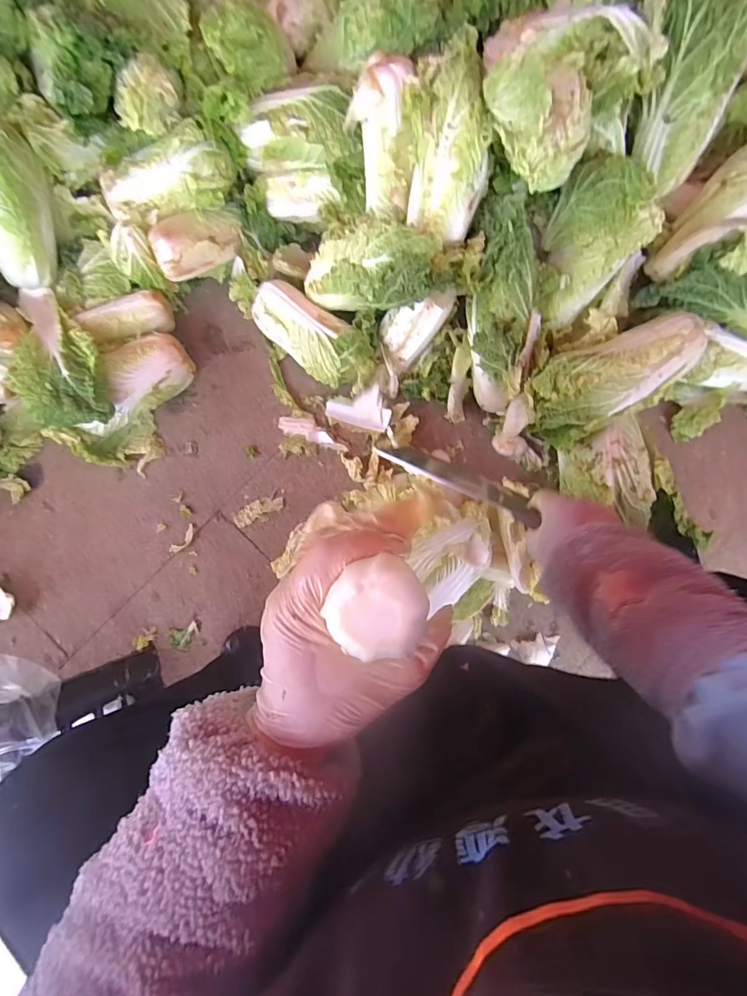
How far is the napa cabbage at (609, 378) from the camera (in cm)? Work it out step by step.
Endpoints: (533, 413), (706, 333)
Real size ≈ 26.6 cm
Size in pixels = √((706 - 533)² + (413 - 333)²) = 191 px
Focal length ≈ 470 px
Distance = focal length × real size / size in pixels = 470 × 26.6 / 191 = 65.5 cm
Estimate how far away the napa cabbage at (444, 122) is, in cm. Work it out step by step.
Endpoints: (468, 25), (444, 244)
Real size ≈ 28.1 cm
Size in pixels = √((468 - 444)² + (244 - 25)²) = 220 px
Distance = focal length × real size / size in pixels = 470 × 28.1 / 220 = 60.0 cm
